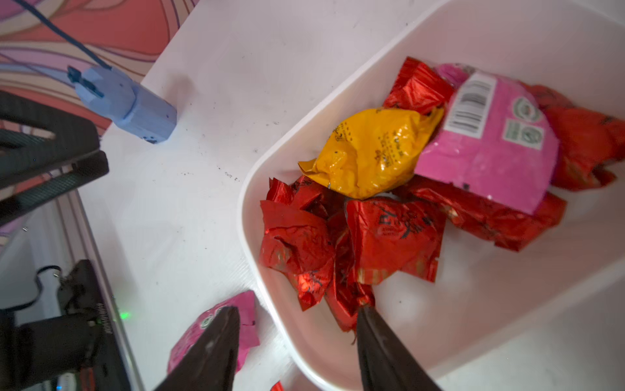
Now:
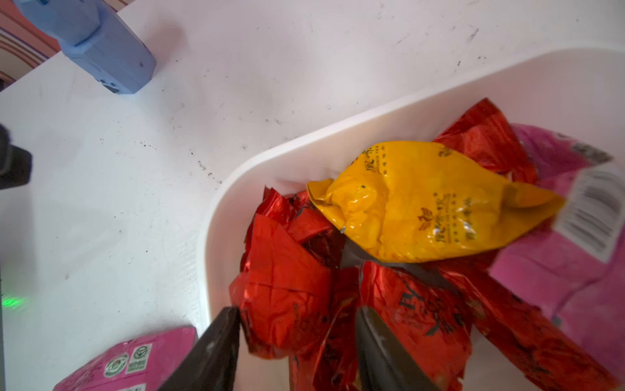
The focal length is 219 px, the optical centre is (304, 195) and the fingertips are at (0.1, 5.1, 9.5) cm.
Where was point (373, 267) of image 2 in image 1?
[356, 204]
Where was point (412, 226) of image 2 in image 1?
[373, 165]
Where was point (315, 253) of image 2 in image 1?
[316, 215]
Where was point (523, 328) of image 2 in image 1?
[478, 209]
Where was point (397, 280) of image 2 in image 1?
[374, 207]
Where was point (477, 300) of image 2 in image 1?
[445, 203]
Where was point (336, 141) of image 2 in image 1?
[313, 126]
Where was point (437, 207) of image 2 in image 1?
[382, 145]
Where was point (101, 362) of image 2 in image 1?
[196, 322]
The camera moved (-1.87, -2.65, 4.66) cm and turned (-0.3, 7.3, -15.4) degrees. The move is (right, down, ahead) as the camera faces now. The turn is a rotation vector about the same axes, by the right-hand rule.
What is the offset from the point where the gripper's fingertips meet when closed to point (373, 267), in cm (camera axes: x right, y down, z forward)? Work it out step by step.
Same point in image 1: (356, 204)
Lens distortion: small
With the camera's turn undone = (356, 204) rotated by (0.3, -7.3, 15.4) degrees = (324, 212)
Parallax in y = 212 - 267 = -55 px
Pixels from centre = 212 - 195 = 17 px
Depth = (focal length · move down - pixels from centre · move ahead) / parallax = (219 · (-2.65) - 17 · 4.66) / (-55) = (-580.35 - 79.22) / (-55) = -659.57 / (-55) = 12.0 cm
Right of the camera ≈ 3.8 cm
Down from the camera ≈ 3.7 cm
Offset = (right, down, depth) - fingertips = (3.8, 3.7, 12.0) - (0.1, 5.1, 9.5) = (3.7, -1.4, 2.5) cm
Would the fingertips close on that exact spot? no
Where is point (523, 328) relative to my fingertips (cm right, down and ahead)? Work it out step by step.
Same point in image 1: (478, 209)
Lens distortion: small
With the camera's turn undone = (478, 209) rotated by (0.3, -7.3, 15.4) degrees = (428, 245)
Parallax in x = 428 - 523 = -95 px
Pixels from centre = 428 - 304 = 124 px
Depth = (focal length · move right - pixels from centre · move ahead) / parallax = (219 · (-1.87) - 124 · 4.66) / (-95) = (-409.53 - 577.84) / (-95) = -987.37 / (-95) = 10.4 cm
Right of the camera ≈ 10.5 cm
Down from the camera ≈ 5.9 cm
Offset = (right, down, depth) - fingertips = (10.5, 5.9, 10.4) - (0.1, 5.1, 9.5) = (10.4, 0.8, 0.9) cm
Would the fingertips close on that exact spot? no
